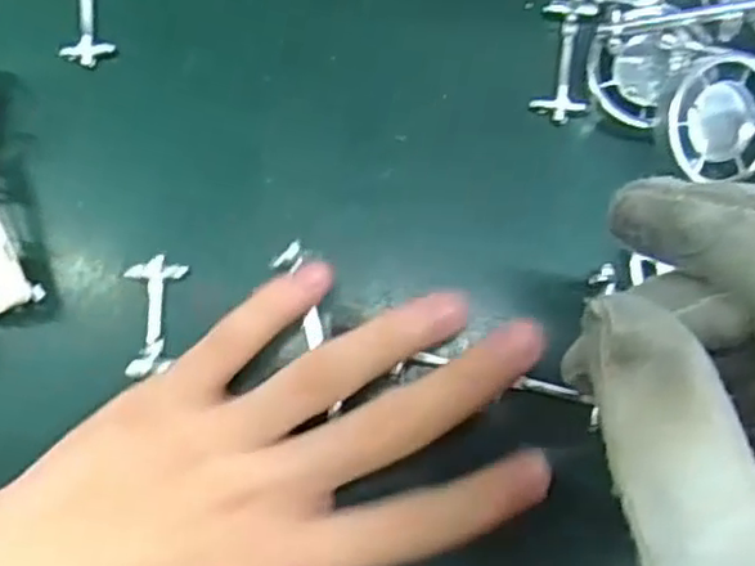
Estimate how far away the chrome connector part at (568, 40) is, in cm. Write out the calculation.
Edges: (571, 0), (557, 123)
Physical size ≈ 4.0 cm
Apparent size = √((571 − 557)² + (123 − 0)²) = 124 px
Focal length ≈ 840 px
Depth = focal length × physical size ÷ apparent size = 840 × 4.0 ÷ 124 = 27.1 cm
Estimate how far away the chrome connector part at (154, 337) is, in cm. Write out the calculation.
Edges: (161, 253), (135, 379)
Physical size ≈ 4.3 cm
Apparent size = √((161 − 135)² + (379 − 253)²) = 129 px
Depth = focal length × physical size ÷ apparent size = 840 × 4.3 ÷ 129 = 28.0 cm
